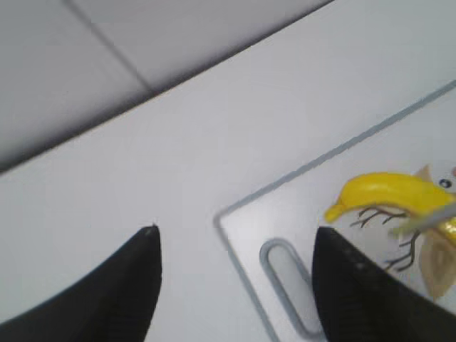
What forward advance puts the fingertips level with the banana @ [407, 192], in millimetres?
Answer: Approx. 207 millimetres
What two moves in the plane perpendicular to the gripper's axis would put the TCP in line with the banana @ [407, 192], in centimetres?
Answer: 16.8 centimetres to the right, 7.5 centimetres down
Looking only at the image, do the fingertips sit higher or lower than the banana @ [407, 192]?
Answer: Lower
